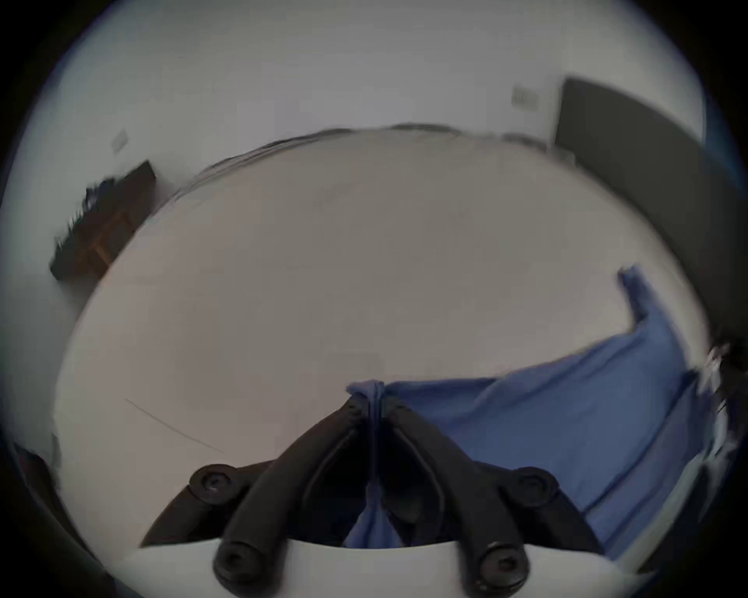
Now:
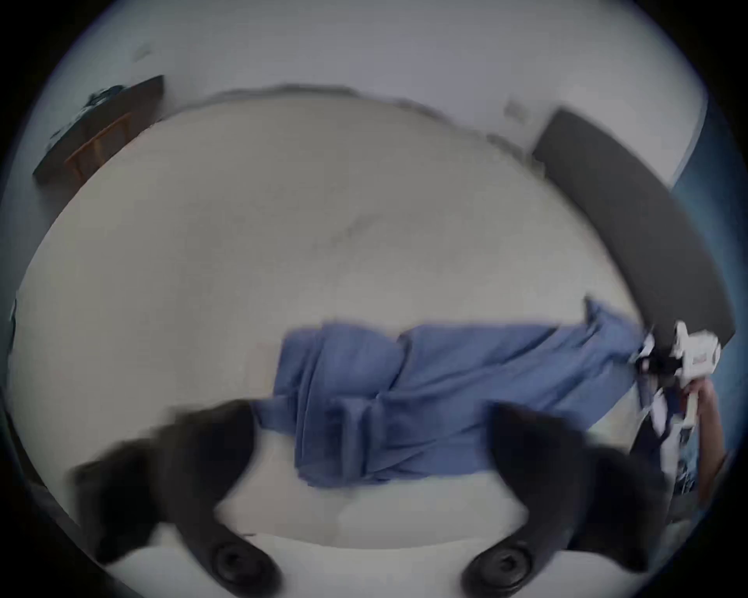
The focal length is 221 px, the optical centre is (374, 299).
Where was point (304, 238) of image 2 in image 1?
[260, 446]
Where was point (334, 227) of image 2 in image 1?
[294, 423]
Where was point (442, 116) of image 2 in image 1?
[447, 128]
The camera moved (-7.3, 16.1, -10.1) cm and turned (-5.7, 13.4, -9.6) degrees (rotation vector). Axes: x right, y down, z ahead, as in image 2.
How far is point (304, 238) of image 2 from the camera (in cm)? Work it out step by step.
Same point in image 1: (260, 446)
Lens distortion: too large to triangulate
Depth: about 23.2 cm
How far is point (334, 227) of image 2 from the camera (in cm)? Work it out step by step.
Same point in image 1: (294, 423)
Lens distortion: too large to triangulate
Depth: about 25.2 cm
